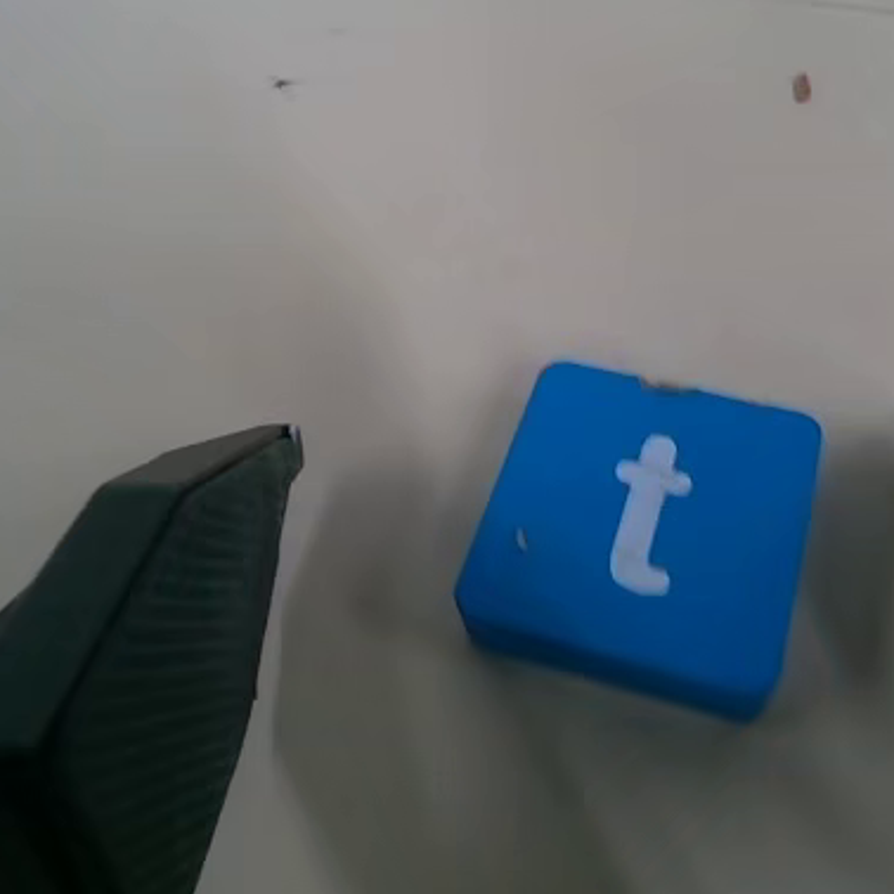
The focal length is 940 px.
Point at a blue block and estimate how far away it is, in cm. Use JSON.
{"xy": [639, 542], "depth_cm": 9.0}
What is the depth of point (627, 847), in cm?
8.8
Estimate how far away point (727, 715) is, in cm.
8.9
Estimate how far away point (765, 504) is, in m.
0.092
